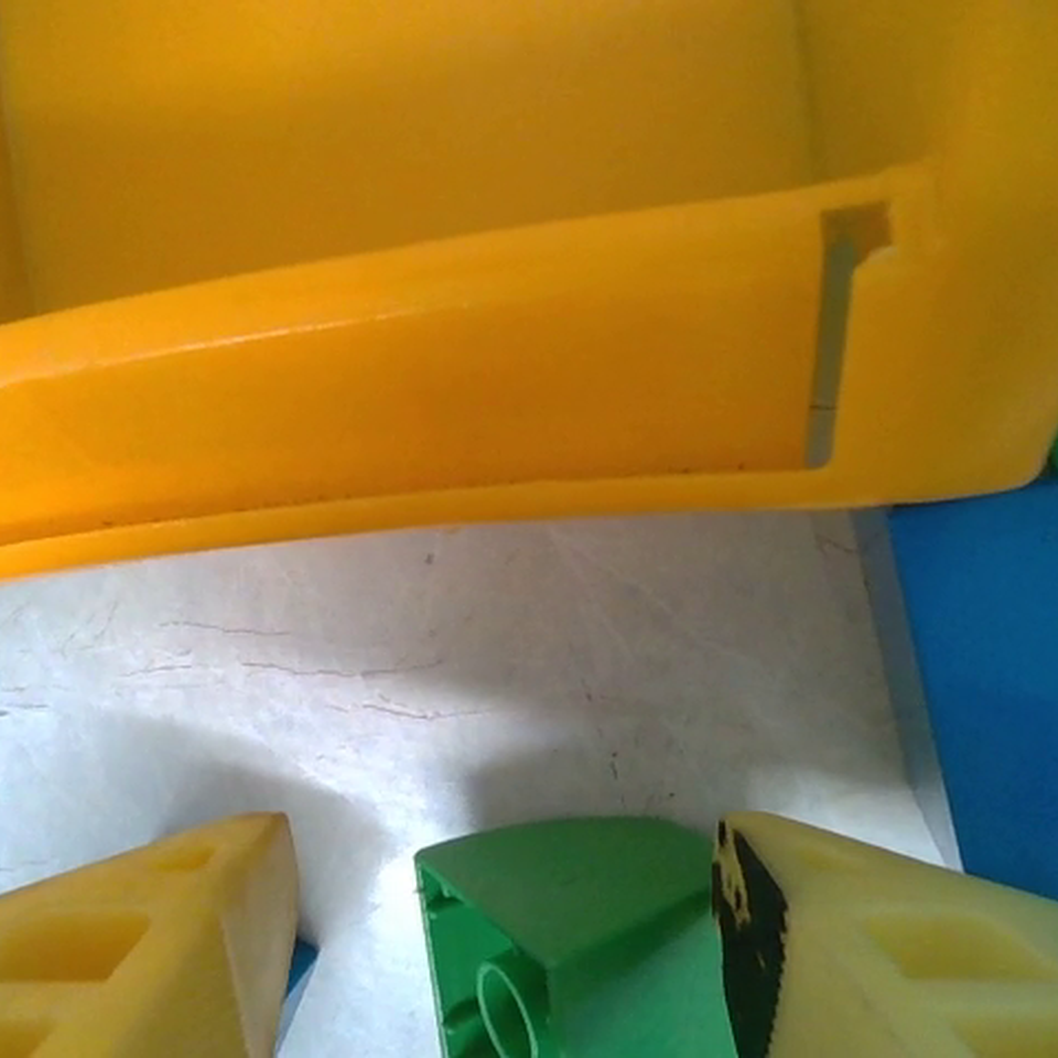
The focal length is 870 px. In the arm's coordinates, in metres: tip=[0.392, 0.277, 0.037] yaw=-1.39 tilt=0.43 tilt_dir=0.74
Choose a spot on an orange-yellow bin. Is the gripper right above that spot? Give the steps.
Orange-yellow bin: at (364, 307)
Where the gripper would land: (544, 778)
Gap right in the picture ≈ -0.002 m
Gap up in the picture ≈ 0.054 m
Picture right, in the arm's axes = (cos(yaw), sin(yaw)) = (cos(-1.39), sin(-1.39)) = (0.180, -0.984)
Picture up, in the arm's axes = (-sin(yaw), cos(yaw)) = (0.984, 0.180)
Move = gap right · picture right + gap up · picture up = -0.002 · (0.180, -0.984) + 0.054 · (0.984, 0.180) = (0.053, 0.012) m
Target = tip + move = (0.392, 0.277) + (0.053, 0.012) = (0.445, 0.289) m
Length of the move = √(0.053² + 0.012²) = 0.054 m
Lined up (within 0.02 m)? 0.054 ≥ 0.02, so no
